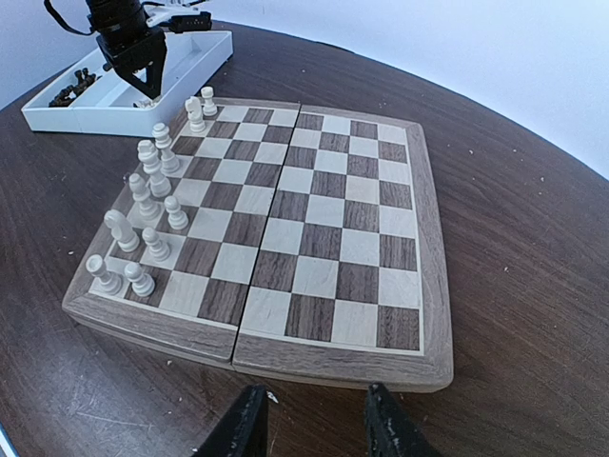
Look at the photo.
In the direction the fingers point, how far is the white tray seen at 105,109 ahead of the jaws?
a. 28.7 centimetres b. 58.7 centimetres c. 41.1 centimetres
a. 28.7 centimetres
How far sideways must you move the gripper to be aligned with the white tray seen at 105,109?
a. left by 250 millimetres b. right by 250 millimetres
a. left by 250 millimetres
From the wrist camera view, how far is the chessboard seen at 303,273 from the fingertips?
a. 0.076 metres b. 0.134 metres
b. 0.134 metres
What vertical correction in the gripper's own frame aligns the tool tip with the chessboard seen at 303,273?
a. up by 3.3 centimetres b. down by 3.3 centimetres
b. down by 3.3 centimetres
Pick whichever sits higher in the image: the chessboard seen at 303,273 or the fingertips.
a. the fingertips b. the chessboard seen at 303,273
b. the chessboard seen at 303,273
